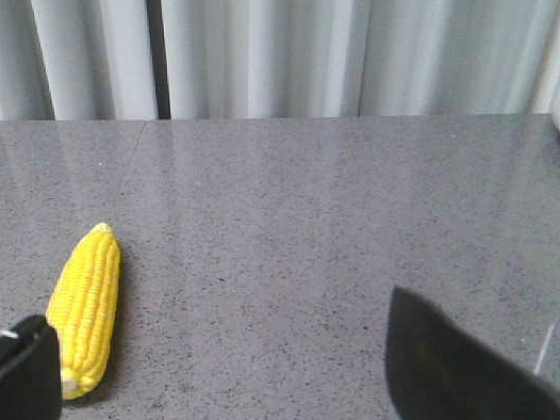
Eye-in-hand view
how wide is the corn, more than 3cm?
yes
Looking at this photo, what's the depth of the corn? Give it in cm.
approx. 36.7cm
